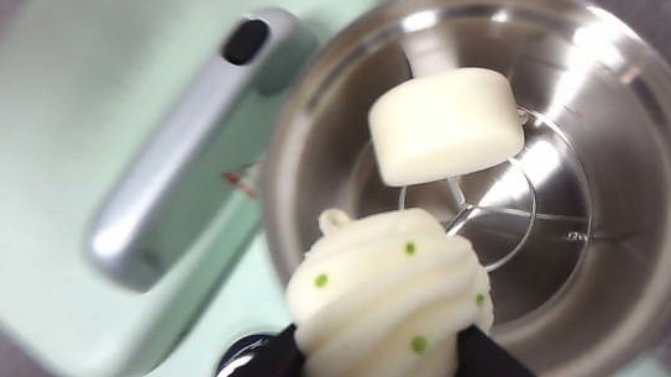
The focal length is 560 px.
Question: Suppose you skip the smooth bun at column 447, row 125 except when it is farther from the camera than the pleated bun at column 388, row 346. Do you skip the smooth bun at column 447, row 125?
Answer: No.

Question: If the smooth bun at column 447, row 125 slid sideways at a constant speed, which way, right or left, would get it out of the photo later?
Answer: Left.

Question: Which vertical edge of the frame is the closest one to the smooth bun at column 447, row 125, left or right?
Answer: Right.

